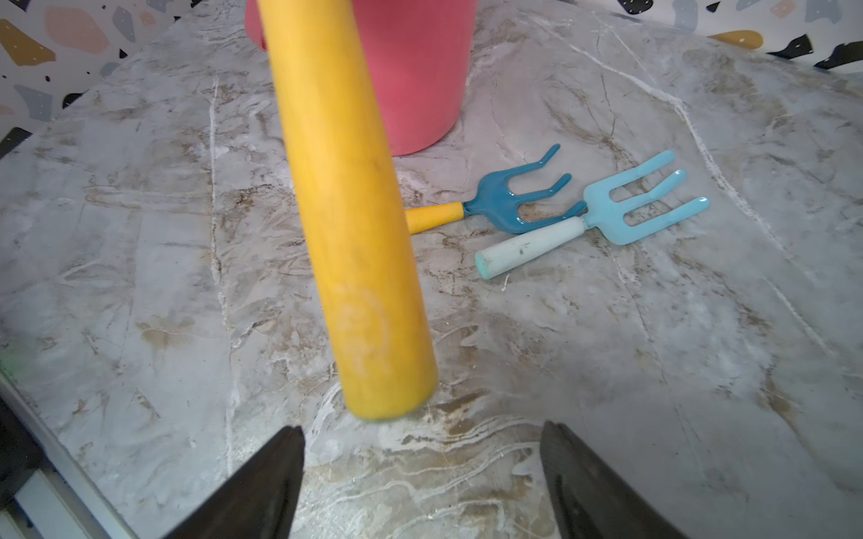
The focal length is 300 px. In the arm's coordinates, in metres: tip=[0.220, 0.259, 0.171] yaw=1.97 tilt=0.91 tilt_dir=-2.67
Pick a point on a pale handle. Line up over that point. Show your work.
Pale handle: at (501, 257)
Going straight down, the gripper lands at: (445, 429)
Offset right in the image ≈ 0.053 m
Offset up in the image ≈ 0.128 m
Image right, in the arm's axes = (cos(yaw), sin(yaw)) = (cos(1.97), sin(1.97)) = (-0.389, 0.921)
Image up, in the arm's axes = (-sin(yaw), cos(yaw)) = (-0.921, -0.389)
Move = offset right · image right + offset up · image up = 0.053 · (-0.389, 0.921) + 0.128 · (-0.921, -0.389) = (-0.139, -0.001) m
Goal = tip + move = (0.220, 0.259) + (-0.139, -0.001) = (0.081, 0.258) m
Distance to move = √((-0.139)² + (-0.001)²) = 0.139 m
Lined up already (within 0.02 m)? 0.139 ≥ 0.02, so no
